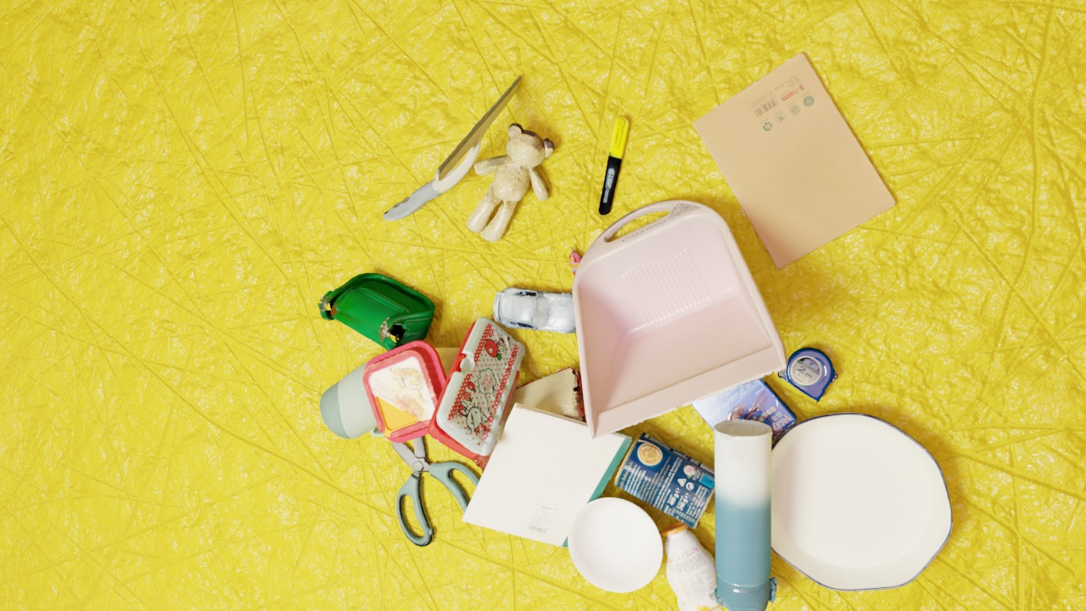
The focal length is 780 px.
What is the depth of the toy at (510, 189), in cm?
101.2
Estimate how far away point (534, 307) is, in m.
0.997
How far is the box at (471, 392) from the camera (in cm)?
96.1
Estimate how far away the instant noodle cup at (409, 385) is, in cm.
102.4
